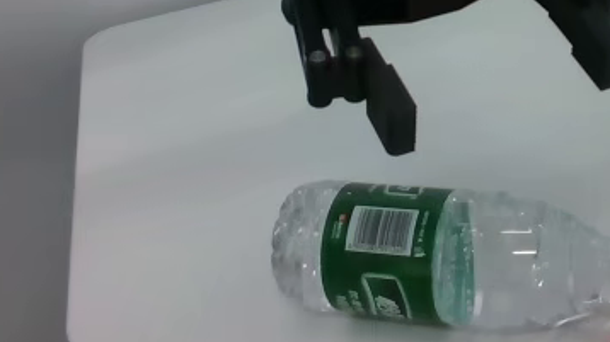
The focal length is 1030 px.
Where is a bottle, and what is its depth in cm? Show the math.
Position in the image: (498, 262)
Edges: (466, 326), (475, 191)
Span in the image = √((475 − 466)² + (326 − 191)²) = 135 px
Real span ≈ 5.9 cm
Depth = focal length × real span ÷ span in the image = 1030 × 5.9 ÷ 135 = 45.0 cm
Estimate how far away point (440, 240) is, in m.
0.451
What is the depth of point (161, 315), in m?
0.514
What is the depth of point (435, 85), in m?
0.691
